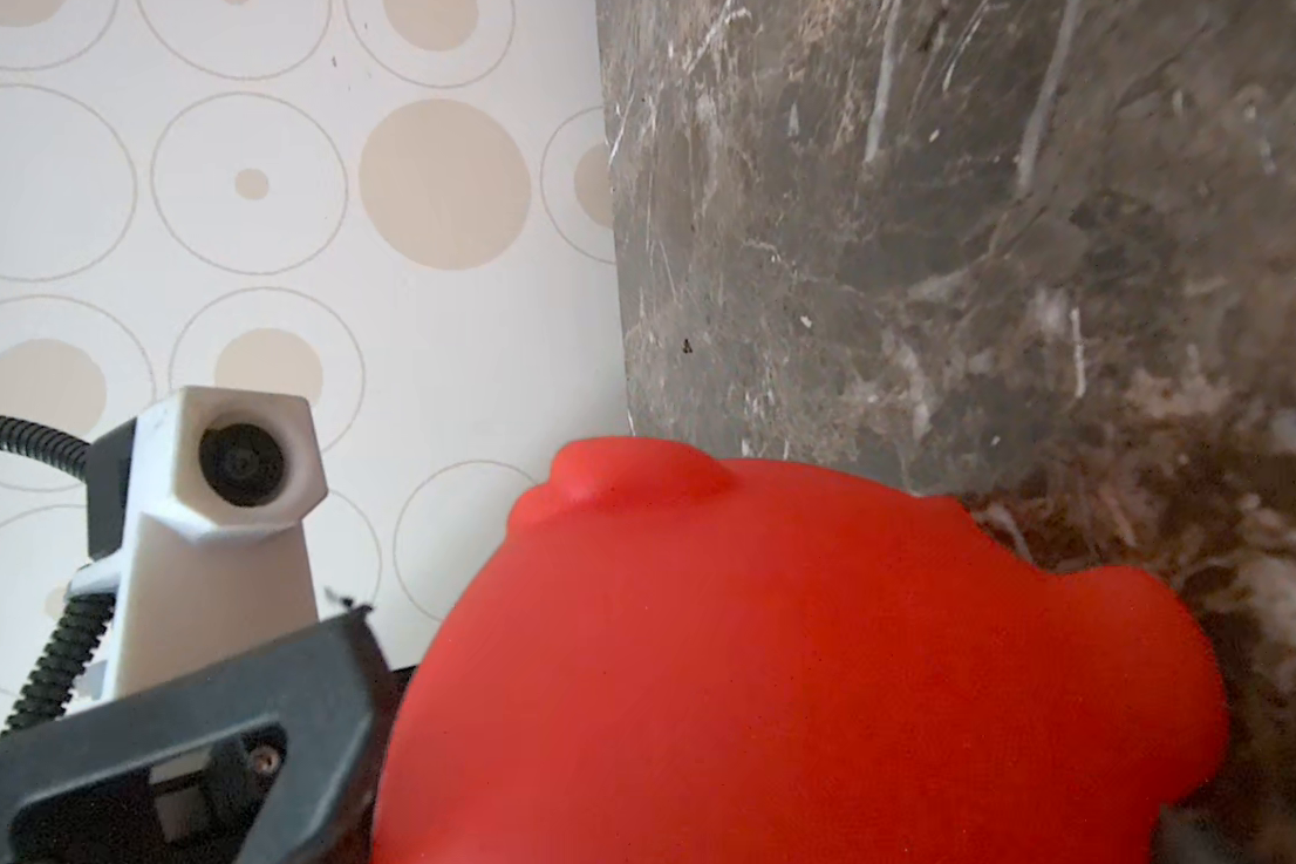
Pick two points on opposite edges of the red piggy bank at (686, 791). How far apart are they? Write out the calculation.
Actual size ≈ 8.6 cm
Edges: (384, 763), (1150, 835)
Size in the image = √((1150 - 384)² + (835 - 763)²) = 769 px
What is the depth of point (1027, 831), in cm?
8.3
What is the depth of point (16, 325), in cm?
44.6
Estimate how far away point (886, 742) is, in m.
0.08
